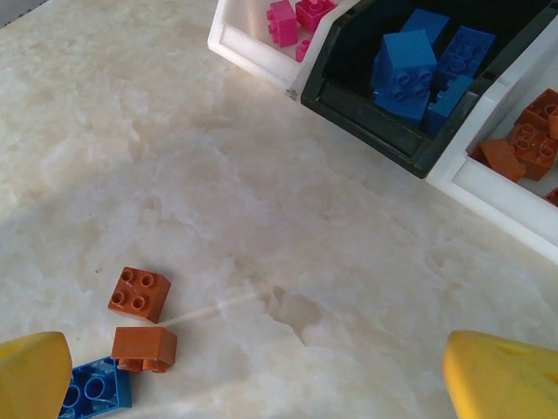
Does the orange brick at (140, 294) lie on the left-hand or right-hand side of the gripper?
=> left
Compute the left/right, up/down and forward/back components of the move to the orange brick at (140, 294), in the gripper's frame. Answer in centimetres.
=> 8.0 left, 9.8 down and 14.4 forward
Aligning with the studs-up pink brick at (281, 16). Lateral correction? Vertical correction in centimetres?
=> 2.7 right and 7.9 up
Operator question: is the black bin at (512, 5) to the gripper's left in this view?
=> No.
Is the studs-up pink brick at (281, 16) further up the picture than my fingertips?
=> Yes.
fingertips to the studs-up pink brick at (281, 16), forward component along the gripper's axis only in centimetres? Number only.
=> 34.7
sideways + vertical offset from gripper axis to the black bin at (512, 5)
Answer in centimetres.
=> 20.9 right and 8.7 up
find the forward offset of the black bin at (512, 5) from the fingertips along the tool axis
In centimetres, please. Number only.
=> 27.7
